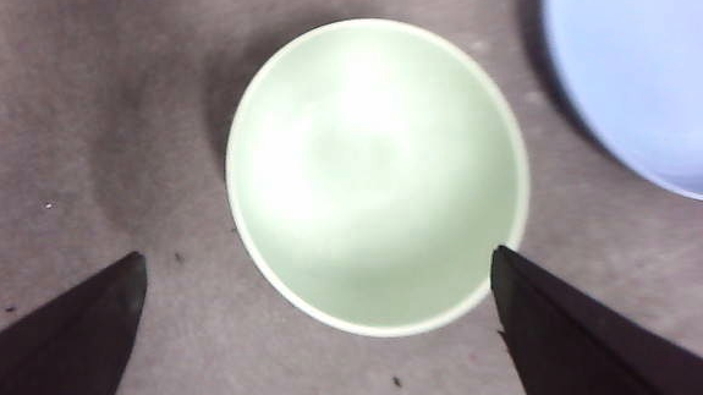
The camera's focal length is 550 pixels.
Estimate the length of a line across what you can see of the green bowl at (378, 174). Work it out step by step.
True size ≈ 13.9 cm
Edges: (293, 303), (458, 49)
Size in the image = √((458 − 293)² + (303 − 49)²) = 303 px
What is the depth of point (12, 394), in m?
0.08
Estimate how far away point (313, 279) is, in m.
0.25
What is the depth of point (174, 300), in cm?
26.4
